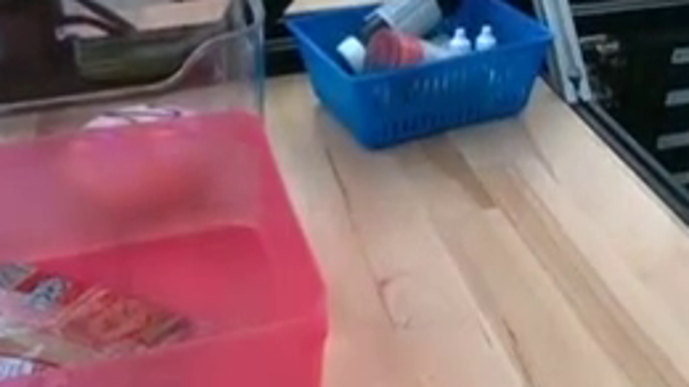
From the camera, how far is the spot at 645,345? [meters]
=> About 0.393m from the camera.
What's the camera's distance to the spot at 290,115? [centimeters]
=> 61.6cm.
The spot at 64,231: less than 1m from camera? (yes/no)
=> Yes
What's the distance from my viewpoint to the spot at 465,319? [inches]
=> It's roughly 16.6in from the lens.
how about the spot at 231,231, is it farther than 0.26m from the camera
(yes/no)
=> Yes
